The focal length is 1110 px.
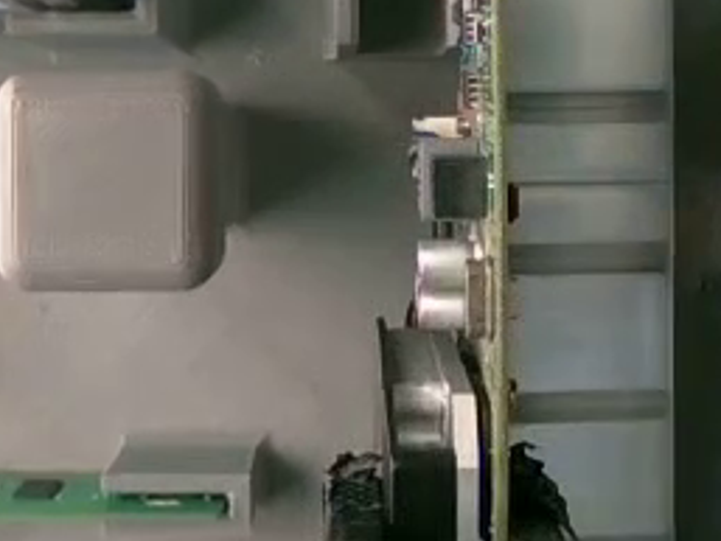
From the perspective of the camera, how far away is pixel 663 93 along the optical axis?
0.941 ft

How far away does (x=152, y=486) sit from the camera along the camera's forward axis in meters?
0.270

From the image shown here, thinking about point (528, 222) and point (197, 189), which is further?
point (528, 222)

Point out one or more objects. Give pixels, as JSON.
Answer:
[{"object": "gpu", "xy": [478, 54]}]

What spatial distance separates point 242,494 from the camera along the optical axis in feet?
0.881

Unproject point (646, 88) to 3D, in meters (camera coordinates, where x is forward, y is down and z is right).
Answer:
(0.287, -0.048, 0.075)

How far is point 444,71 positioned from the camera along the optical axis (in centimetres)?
28.1

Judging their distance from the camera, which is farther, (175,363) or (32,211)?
(175,363)

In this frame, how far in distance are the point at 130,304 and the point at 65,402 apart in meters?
0.030

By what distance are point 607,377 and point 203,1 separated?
0.144 meters

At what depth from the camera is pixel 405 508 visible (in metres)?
0.137

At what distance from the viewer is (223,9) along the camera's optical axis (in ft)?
0.916

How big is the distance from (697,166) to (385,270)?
83 mm

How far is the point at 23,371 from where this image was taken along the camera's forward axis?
0.947ft

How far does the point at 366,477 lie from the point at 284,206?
5.55 inches

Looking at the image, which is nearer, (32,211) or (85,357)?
(32,211)

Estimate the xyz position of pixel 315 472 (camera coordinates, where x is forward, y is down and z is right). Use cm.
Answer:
(29.3, 5.2, -1.1)

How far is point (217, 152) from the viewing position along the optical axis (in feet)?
0.489
